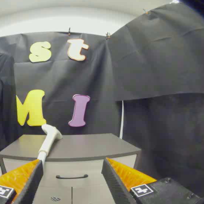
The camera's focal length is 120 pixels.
What's the length of the vector from point column 121, row 35 to the grey cabinet at pixel column 70, row 193 in cm? Tell me briefly.
Answer: ~122.0 centimeters
Which is farther from the spot the photo was taken from, the grey cabinet at pixel column 70, row 193 or point column 121, row 35? Tell me briefly.
Answer: Point column 121, row 35 is further away.
Give me the depth of point column 108, row 142. (in cm) Tell me briefly.
Answer: The depth is 52.3 centimeters.
From the camera's point of view, is the white garment steamer at pixel column 49, row 139 more than 21 centimeters away?
Answer: yes
